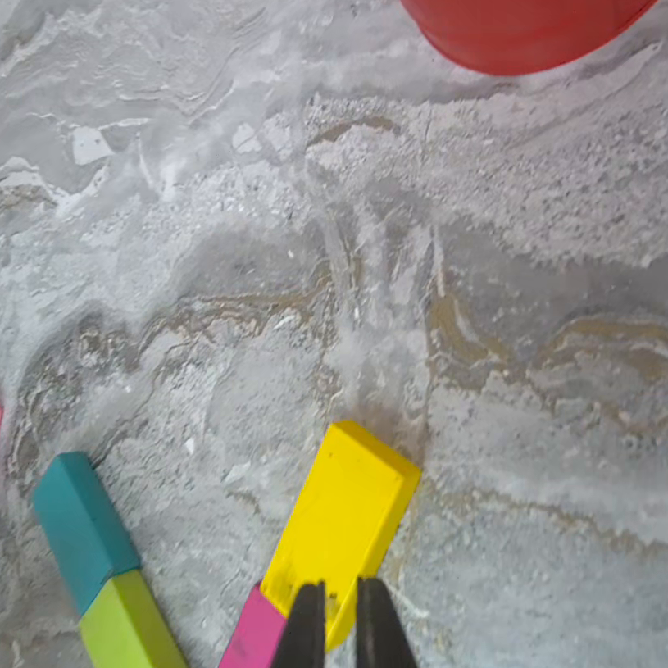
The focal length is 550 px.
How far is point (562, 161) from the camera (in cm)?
16.5
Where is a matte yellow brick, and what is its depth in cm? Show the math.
Location: (345, 506)
Edges: (291, 514), (385, 556)
Size in the image = sqrt((385 - 291)^2 + (556 - 514)^2) = 103 px
True size ≈ 3.3 cm
Distance from the camera = focal length * true size / size in the image = 550 * 3.3 / 103 = 17.6 cm
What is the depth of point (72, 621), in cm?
25.8
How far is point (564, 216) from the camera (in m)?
0.163
